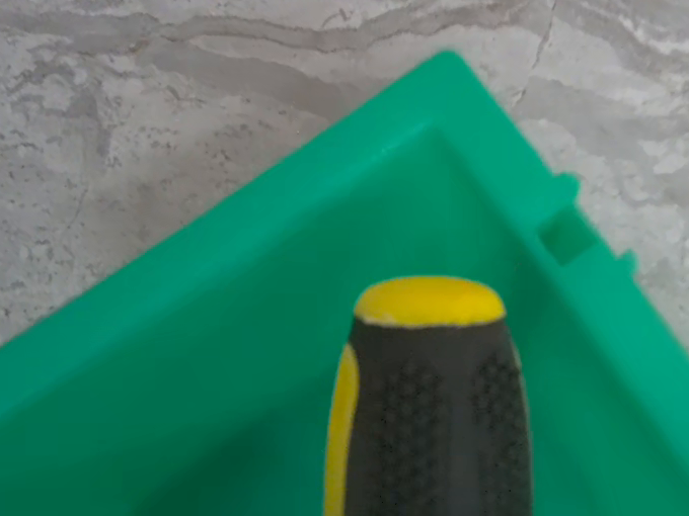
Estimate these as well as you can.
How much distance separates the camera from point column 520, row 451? About 0.074 m.
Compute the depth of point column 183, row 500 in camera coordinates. Estimated at 0.174 m.
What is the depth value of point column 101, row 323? About 0.111 m.
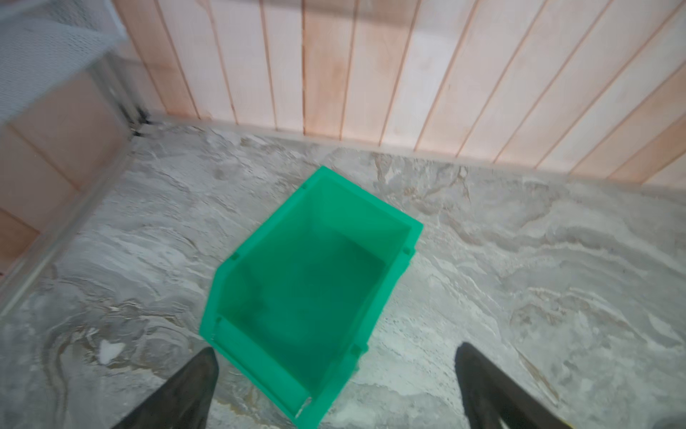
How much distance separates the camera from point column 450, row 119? About 0.388 m.
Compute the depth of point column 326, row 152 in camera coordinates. Estimated at 0.381 m.
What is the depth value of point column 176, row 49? About 0.346 m.
